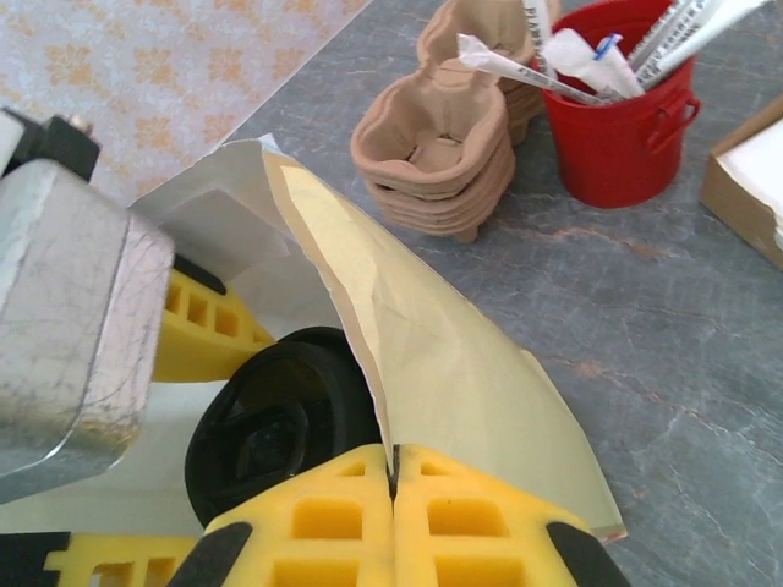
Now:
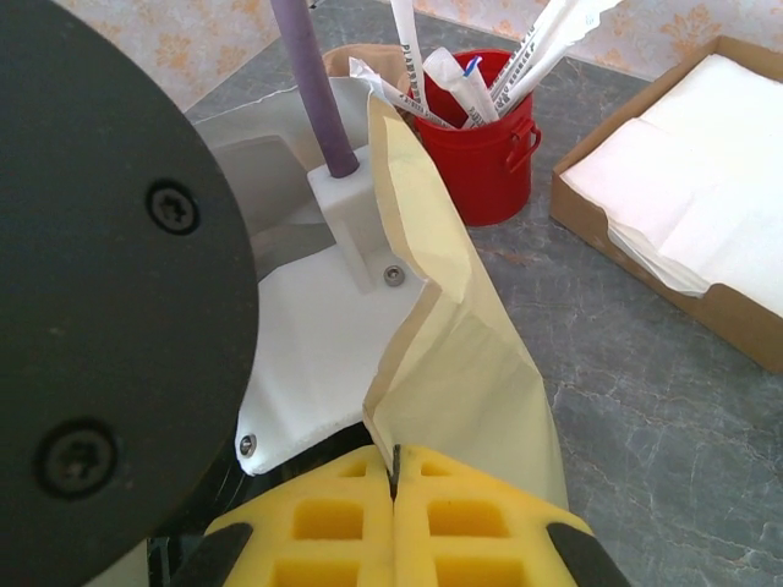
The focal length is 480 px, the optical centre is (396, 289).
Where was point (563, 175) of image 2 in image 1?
[722, 158]
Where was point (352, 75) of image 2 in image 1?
[463, 53]
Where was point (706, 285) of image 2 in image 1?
out of view
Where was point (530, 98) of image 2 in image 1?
[690, 63]
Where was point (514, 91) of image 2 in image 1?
[667, 60]
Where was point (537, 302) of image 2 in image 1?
[666, 308]
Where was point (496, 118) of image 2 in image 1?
[638, 92]
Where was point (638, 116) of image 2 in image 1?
out of view
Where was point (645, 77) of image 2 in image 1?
out of view
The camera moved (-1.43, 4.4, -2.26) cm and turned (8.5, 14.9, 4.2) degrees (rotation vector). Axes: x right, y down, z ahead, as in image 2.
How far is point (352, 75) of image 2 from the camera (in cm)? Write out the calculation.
Same point in image 1: (463, 53)
Lens distortion: small
Without the rotation = (463, 53) rotated by (-8.5, -14.9, -4.2) degrees = (323, 136)
Shift in y = 136 − 75 = 61 px
Pixels from centre = 136 − 289 = -153 px
Depth = (focal length × move down − pixels from centre × move ahead) / shift = (480 × 4.4 − (-153) × (-2.26)) / 61 = (2112 − 345.78) / 61 = 1766.22 / 61 = 29.0 cm
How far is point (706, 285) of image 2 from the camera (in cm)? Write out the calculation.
Same point in image 1: out of view, so can't triangulate
Depth ≈ 31.8 cm
